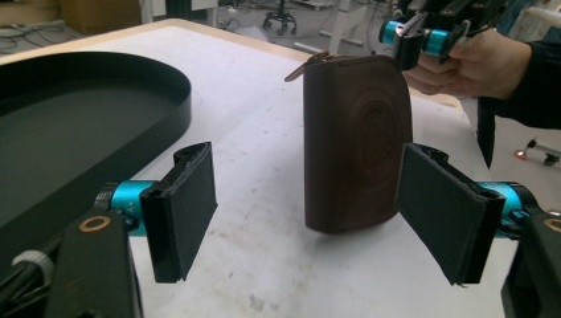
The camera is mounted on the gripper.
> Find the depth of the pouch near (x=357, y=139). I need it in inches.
around 6.9 in
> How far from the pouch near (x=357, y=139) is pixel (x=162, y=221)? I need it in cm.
around 13.2 cm
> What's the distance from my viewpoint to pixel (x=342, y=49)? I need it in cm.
around 280.9 cm
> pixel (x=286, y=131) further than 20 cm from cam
yes
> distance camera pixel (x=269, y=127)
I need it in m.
around 0.288 m
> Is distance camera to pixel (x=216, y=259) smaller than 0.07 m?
no
